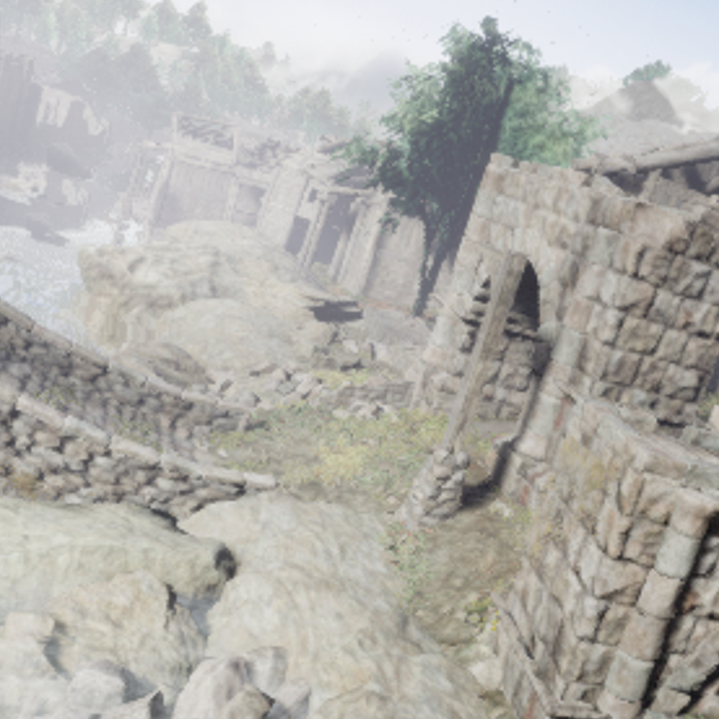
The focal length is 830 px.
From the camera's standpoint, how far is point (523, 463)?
14.8m

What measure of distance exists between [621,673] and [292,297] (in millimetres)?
23693

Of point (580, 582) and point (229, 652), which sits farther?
point (229, 652)

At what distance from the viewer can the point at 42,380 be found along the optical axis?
55.3 ft

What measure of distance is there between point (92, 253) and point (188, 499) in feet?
56.2

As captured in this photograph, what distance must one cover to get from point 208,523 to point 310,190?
150 feet

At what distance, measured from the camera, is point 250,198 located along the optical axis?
73501mm

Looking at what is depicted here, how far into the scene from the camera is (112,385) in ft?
58.2

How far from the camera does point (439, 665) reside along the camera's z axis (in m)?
10.7

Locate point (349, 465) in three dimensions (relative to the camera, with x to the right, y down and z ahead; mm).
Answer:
(-85, 2091, 16587)

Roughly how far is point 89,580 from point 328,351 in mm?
13992

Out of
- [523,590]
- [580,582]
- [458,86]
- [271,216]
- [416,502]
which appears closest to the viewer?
[580,582]

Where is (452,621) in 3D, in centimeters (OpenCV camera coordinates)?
(137, 375, 1176)

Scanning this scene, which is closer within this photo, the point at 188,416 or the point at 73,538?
the point at 73,538

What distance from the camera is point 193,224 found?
46.1m

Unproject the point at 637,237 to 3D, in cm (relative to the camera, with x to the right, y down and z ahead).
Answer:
(479, -210, 1368)

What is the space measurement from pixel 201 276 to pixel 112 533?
1995cm

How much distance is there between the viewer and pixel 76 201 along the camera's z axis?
80265 mm

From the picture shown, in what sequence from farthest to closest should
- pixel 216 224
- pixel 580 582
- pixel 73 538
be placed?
pixel 216 224, pixel 73 538, pixel 580 582

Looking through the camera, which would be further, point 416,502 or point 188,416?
point 188,416

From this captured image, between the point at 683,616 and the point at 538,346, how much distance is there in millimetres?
7622

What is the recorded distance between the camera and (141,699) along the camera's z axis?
31.7 feet

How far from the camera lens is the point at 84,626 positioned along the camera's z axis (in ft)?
36.0
